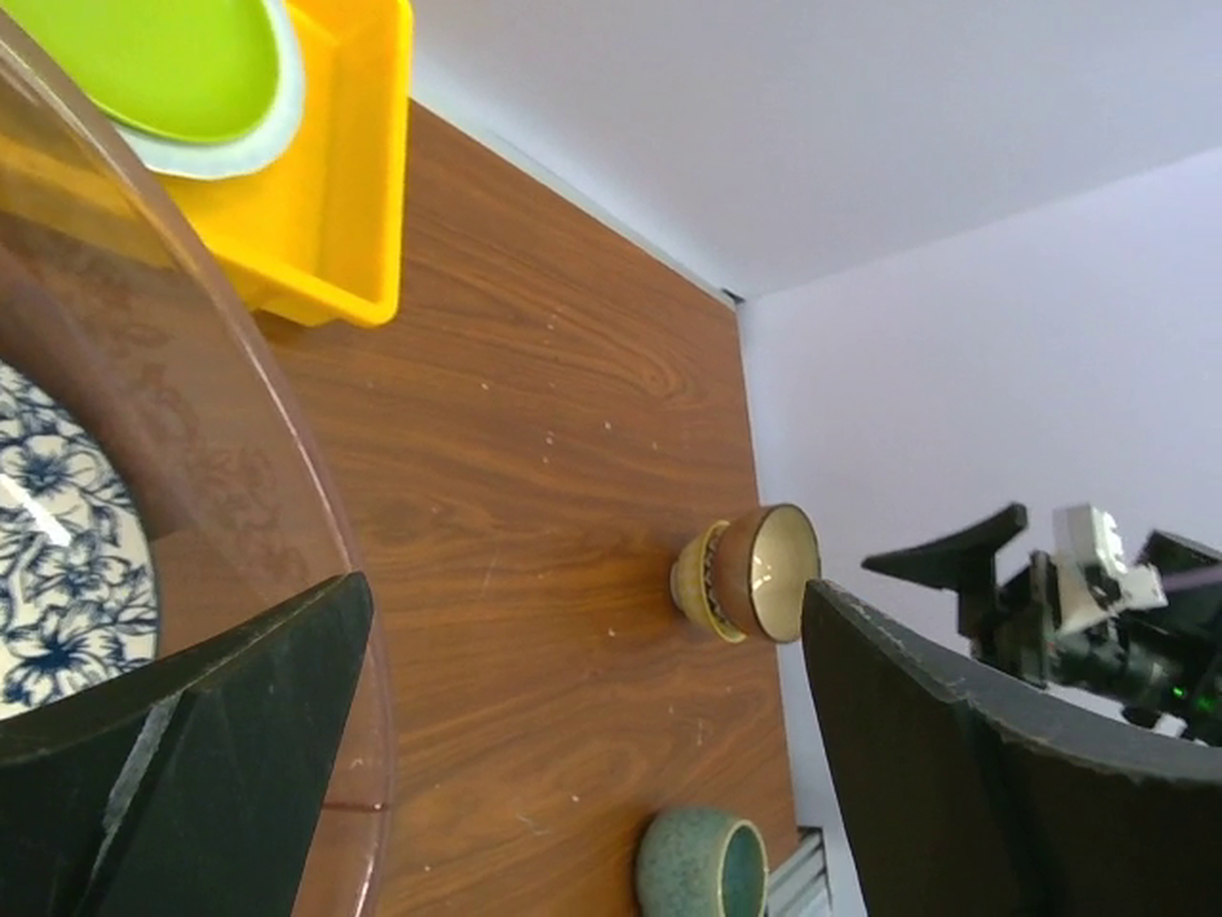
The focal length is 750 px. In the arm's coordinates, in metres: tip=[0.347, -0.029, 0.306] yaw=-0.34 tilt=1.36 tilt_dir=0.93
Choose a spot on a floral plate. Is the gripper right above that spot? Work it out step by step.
Floral plate: pixel (79, 587)
Spot straight below the gripper: (101, 657)
Offset right in the picture ≈ -0.011 m
Offset up in the picture ≈ 0.025 m
Picture right, in the arm's axes = (cos(yaw), sin(yaw)) = (cos(-0.34), sin(-0.34)) = (0.943, -0.333)
Picture up, in the arm's axes = (-sin(yaw), cos(yaw)) = (0.333, 0.943)
Move = offset right × picture right + offset up × picture up = -0.011 × (0.943, -0.333) + 0.025 × (0.333, 0.943) = (-0.002, 0.027) m
Goal = tip + move = (0.347, -0.029) + (-0.002, 0.027) = (0.345, -0.002) m
Length of the move = √((-0.002)² + 0.027²) = 0.027 m
Lined up (within 0.02 m)? 0.027 ≥ 0.02, so no
